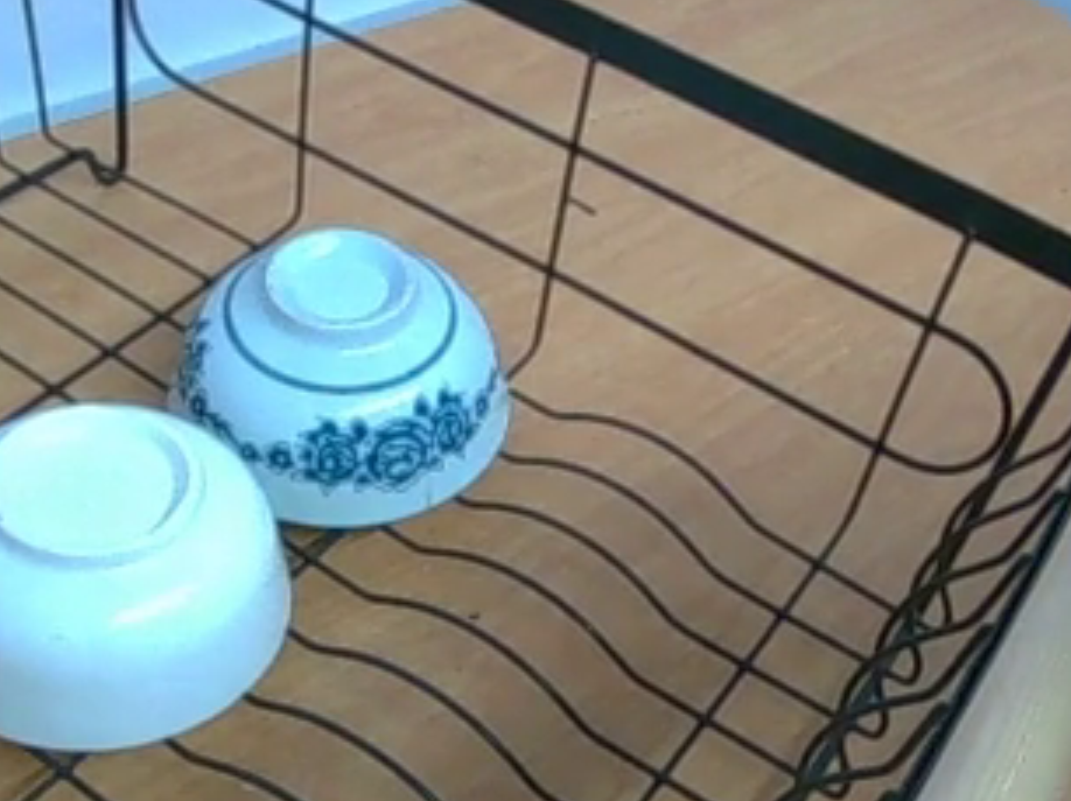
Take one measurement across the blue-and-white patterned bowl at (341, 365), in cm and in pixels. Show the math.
Physical size ≈ 10.5 cm
Edge pixels: (236, 269), (458, 491)
Size in the image = √((458 - 236)² + (491 - 269)²) = 314 px
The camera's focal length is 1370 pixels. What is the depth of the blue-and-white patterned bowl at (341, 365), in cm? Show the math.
Depth = focal length · physical size / size in the image = 1370 · 10.5 / 314 = 45.8 cm
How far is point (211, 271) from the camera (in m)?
0.55
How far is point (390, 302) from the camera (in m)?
0.45
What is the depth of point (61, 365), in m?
0.50
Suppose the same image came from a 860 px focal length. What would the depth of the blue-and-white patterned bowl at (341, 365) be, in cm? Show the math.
Depth = focal length · physical size / size in the image = 860 · 10.5 / 314 = 28.8 cm
